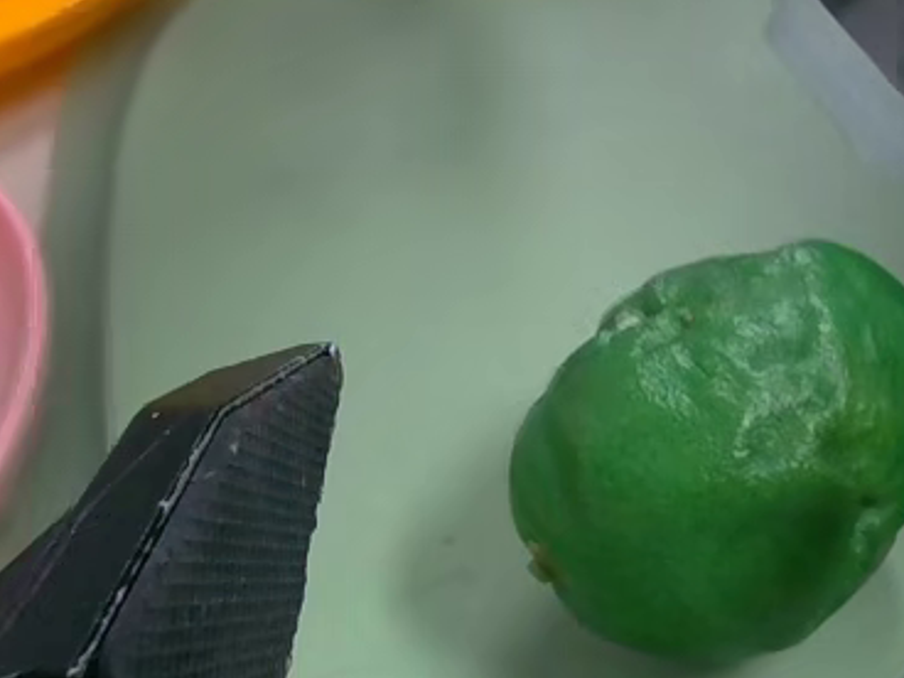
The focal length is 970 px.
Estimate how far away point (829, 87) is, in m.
0.25
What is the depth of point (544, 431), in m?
0.13
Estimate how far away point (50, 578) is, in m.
0.06
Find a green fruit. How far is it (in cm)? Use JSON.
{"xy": [720, 465], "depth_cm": 11.7}
